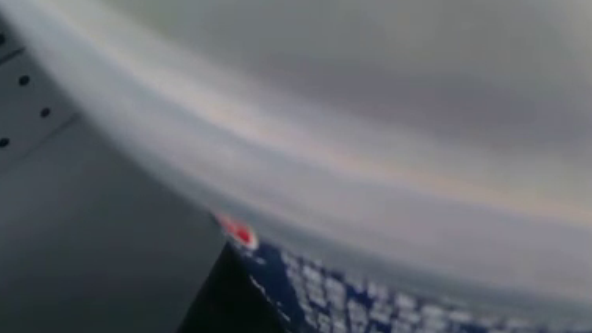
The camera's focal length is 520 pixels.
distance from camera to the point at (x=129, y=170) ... 26.8 centimeters
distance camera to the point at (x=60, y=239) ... 24.7 centimeters
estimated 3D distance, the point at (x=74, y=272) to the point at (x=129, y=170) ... 5.6 centimeters
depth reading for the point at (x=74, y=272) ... 23.8 centimeters
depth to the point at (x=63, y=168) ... 26.8 centimeters
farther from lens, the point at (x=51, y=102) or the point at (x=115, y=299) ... The point at (x=51, y=102)
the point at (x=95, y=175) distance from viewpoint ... 26.7 centimeters
